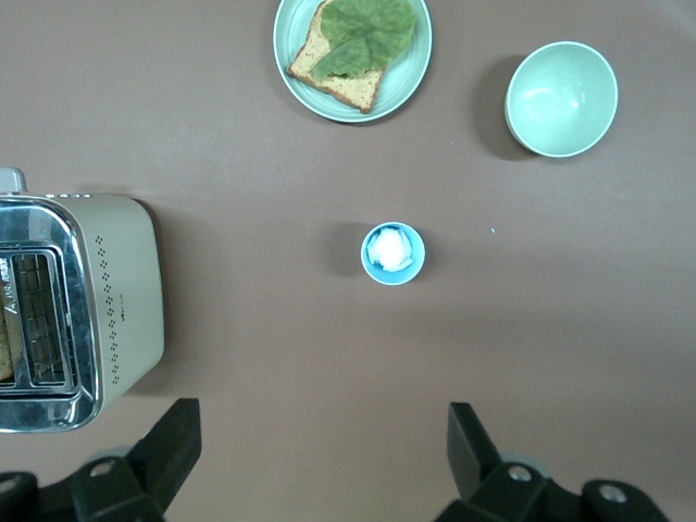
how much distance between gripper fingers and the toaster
374 mm

